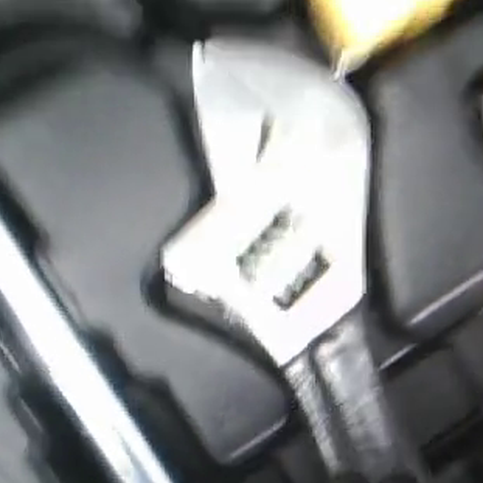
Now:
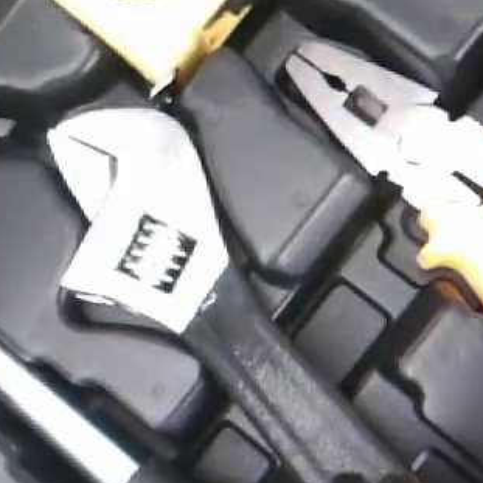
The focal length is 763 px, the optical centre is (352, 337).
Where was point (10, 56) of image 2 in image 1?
out of view
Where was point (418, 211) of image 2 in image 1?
out of view
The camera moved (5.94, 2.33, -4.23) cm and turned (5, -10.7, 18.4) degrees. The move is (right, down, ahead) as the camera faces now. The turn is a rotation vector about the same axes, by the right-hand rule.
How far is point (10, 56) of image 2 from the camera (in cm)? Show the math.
Match in image 1: out of view, so can't triangulate
Estimated depth ~ 20.6 cm
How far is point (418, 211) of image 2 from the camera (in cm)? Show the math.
Match in image 1: out of view, so can't triangulate
Estimated depth ~ 20.7 cm
